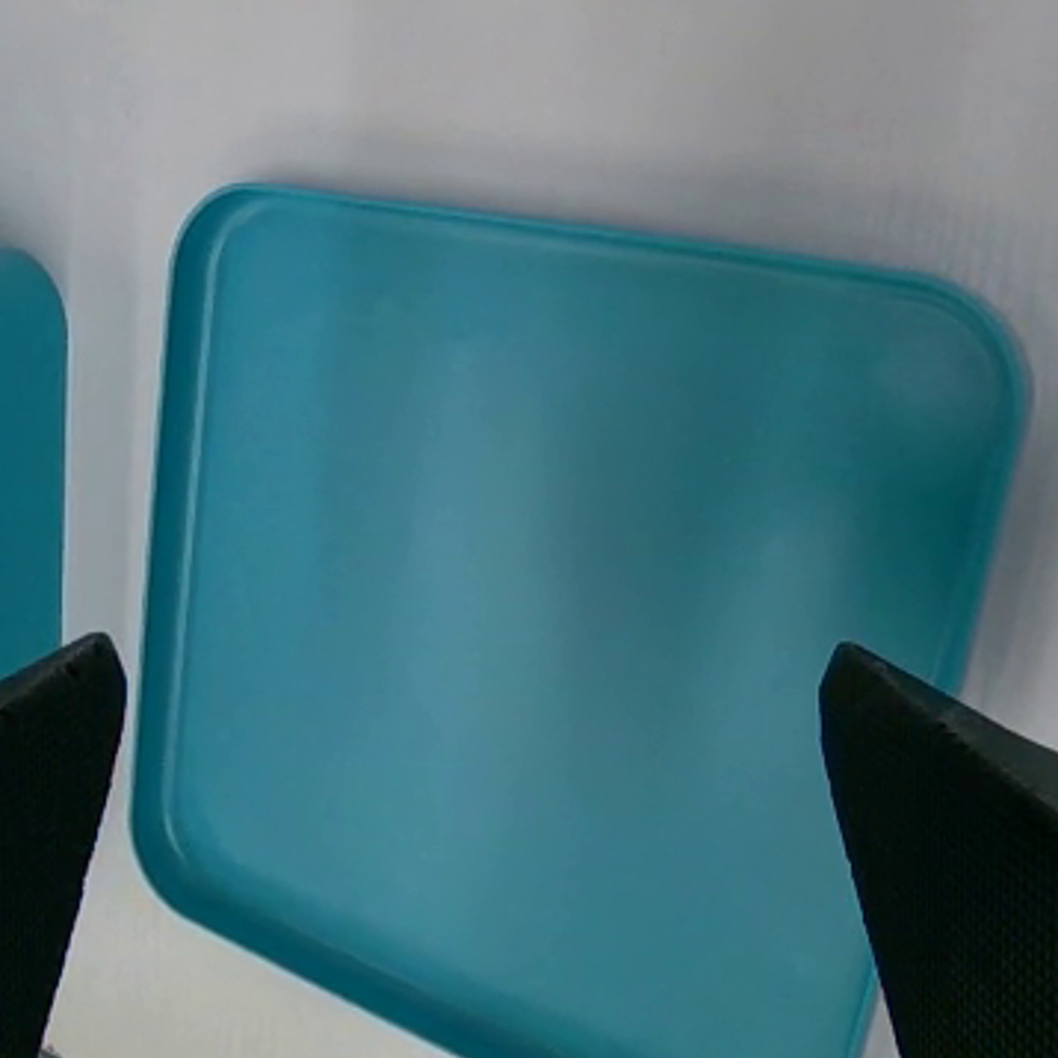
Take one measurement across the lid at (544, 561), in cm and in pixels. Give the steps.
Actual span ~ 18.8 cm
Opposite edges: (429, 1039), (624, 235)
Span in the image = sqrt((624 - 429)**2 + (1039 - 235)**2) = 827 px
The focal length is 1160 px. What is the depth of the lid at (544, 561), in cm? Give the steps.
Distance from the camera = focal length * actual span / span in the image = 1160 * 18.8 / 827 = 26.4 cm
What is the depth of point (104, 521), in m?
0.31
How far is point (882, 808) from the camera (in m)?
0.13
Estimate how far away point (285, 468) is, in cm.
27.5
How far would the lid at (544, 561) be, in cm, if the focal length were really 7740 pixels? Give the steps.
Distance from the camera = focal length * actual span / span in the image = 7740 * 18.8 / 827 = 176.0 cm
